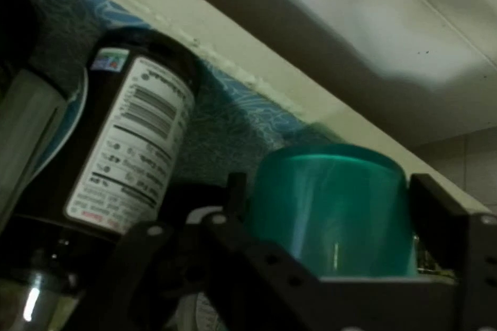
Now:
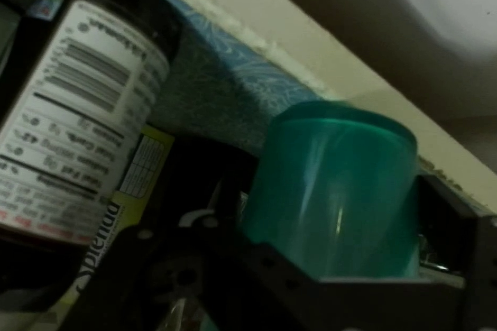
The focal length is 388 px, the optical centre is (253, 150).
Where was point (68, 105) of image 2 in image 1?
[138, 134]
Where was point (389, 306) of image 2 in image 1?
on the gripper
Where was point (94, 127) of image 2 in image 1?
[156, 150]
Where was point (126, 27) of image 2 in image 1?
[173, 76]
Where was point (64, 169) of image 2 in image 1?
[138, 183]
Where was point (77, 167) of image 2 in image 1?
[146, 181]
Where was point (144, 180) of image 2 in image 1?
hidden
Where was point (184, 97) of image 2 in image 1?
[188, 144]
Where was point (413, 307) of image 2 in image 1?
on the gripper
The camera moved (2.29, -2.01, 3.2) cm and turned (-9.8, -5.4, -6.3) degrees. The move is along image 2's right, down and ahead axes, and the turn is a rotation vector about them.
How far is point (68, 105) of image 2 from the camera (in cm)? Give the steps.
Match in image 1: (138, 134)
Lens distortion: small
Corrected for the turn = (138, 134) rotated by (9.8, 5.4, 6.3) degrees = (181, 57)
Shift in x = 181 - 68 = 113 px
Pixels from centre = 181 - 253 = -72 px
Depth = (focal length × move right - pixels from centre × move ahead) / shift = (388 × 2.29 - (-72) × 3.2) / 113 = (888.52 - (-230.4)) / 113 = 1118.92 / 113 = 9.9 cm
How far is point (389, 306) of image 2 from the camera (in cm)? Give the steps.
Match in image 1: it moves with the camera, so can't triangulate
Depth by eye ≈ 8.7 cm
